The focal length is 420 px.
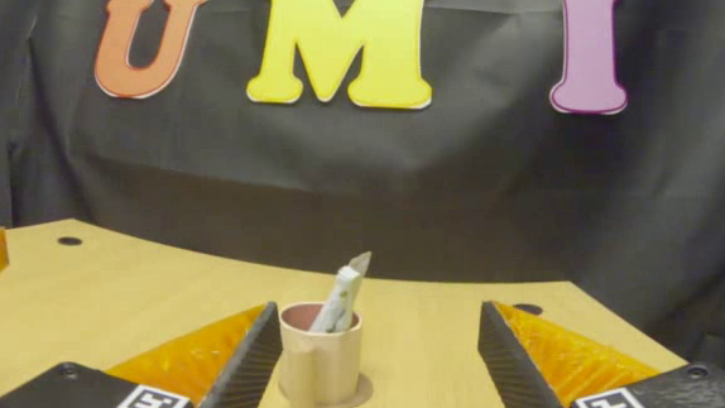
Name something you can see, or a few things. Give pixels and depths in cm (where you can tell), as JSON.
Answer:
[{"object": "toothpaste tube", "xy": [341, 292]}, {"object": "round coaster", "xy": [360, 394], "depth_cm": 36.0}, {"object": "cup", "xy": [320, 353], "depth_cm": 31.8}]

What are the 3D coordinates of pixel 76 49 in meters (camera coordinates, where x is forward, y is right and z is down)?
(0.781, -0.755, -0.397)

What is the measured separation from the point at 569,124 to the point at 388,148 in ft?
1.029

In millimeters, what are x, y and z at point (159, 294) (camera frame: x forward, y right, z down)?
(555, -308, 171)

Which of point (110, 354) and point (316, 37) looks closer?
point (110, 354)

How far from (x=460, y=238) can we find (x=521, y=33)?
1.380 feet

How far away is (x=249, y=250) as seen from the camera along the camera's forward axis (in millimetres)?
759

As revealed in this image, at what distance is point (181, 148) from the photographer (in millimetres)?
741

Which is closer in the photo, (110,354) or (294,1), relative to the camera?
(110,354)

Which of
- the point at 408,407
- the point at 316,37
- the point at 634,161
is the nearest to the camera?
the point at 408,407

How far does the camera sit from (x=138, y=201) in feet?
2.563

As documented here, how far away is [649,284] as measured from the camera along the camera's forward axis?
62.7 cm

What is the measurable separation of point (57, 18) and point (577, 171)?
53.31 inches

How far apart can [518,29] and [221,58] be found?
570 millimetres

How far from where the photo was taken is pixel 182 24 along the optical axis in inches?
29.13

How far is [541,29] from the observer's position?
59.0 cm

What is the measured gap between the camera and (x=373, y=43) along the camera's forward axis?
668 millimetres

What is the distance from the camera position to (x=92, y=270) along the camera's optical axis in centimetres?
57.7
